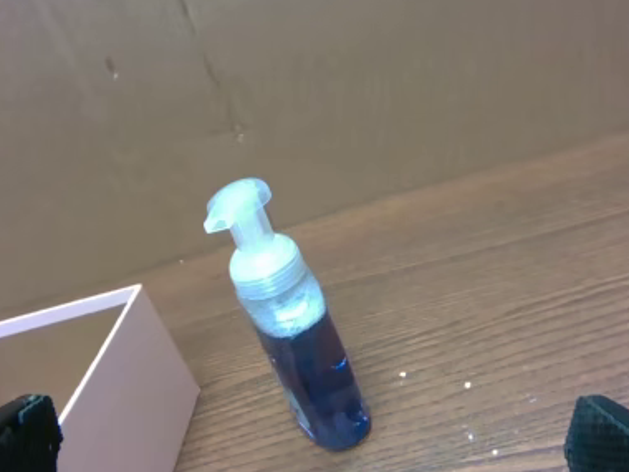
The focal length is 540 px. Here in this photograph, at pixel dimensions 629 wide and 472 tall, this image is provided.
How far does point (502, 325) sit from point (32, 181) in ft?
1.770

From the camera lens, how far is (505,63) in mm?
553

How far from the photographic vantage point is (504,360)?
13.69 inches

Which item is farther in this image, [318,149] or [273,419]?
[318,149]

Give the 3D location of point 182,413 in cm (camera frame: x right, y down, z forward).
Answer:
(-9.5, 12.7, 38.5)

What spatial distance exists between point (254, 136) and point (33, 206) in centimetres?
28.4

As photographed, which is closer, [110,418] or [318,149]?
[110,418]

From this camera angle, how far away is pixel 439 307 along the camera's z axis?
1.369ft

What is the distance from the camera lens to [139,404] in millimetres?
334

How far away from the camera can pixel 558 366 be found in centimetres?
33.0

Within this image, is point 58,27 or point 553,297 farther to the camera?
point 58,27

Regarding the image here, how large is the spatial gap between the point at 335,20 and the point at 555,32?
0.724 ft

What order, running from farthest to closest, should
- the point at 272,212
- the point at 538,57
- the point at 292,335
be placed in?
1. the point at 272,212
2. the point at 538,57
3. the point at 292,335

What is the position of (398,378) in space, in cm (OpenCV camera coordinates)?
(5.6, 9.6, 36.4)

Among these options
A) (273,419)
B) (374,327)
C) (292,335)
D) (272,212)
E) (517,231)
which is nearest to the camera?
(292,335)

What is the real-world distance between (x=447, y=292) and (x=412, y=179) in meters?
0.213

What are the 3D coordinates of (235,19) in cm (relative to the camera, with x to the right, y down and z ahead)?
(-7.9, -21.9, 53.8)

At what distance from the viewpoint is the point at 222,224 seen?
0.281m

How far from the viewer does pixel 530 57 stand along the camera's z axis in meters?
0.548

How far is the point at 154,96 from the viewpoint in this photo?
1.886 ft

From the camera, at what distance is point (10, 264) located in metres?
0.678

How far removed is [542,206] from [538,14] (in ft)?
0.637

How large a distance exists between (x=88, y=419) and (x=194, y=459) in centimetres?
9.8
